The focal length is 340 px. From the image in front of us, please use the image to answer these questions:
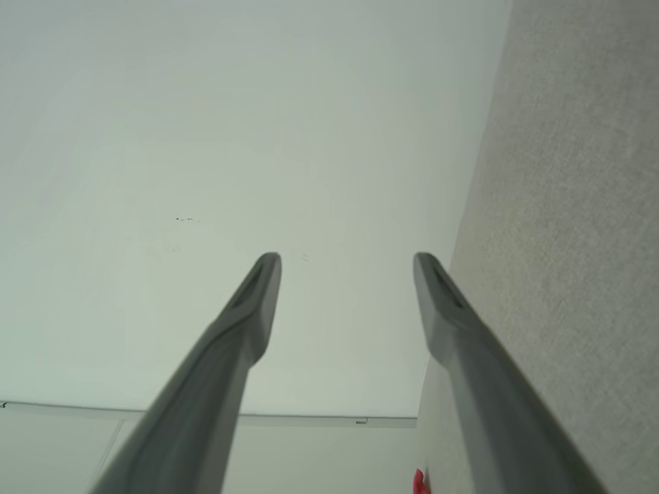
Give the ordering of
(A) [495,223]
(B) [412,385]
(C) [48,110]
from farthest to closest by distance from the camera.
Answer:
(B) [412,385] > (C) [48,110] > (A) [495,223]

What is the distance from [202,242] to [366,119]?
439 mm

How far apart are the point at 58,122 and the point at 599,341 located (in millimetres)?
834

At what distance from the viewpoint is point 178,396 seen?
6.4 centimetres

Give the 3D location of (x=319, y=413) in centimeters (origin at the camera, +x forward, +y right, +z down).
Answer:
(112.2, -3.3, 55.6)

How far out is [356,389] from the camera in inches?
40.77

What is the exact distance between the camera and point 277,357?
37.81 inches

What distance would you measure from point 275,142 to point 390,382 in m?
0.774

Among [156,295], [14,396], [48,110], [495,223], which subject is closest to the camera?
[495,223]

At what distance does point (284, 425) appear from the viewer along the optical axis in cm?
110.4

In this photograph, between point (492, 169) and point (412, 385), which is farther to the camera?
point (412, 385)

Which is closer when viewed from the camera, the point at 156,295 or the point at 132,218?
the point at 132,218

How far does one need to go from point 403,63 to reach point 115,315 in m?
0.917

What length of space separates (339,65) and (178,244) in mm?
508

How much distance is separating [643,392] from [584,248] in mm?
81

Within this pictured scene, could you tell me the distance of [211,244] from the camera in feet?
2.465

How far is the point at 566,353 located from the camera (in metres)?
0.205

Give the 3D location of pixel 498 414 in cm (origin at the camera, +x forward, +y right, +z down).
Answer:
(6.1, 3.1, 3.1)

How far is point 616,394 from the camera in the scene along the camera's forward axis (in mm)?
166

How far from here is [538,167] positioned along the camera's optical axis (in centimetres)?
24.2

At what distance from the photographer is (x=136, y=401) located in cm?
113.6

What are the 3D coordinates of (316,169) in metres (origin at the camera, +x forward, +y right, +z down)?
(0.632, -0.024, -0.146)

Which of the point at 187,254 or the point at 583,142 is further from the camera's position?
the point at 187,254
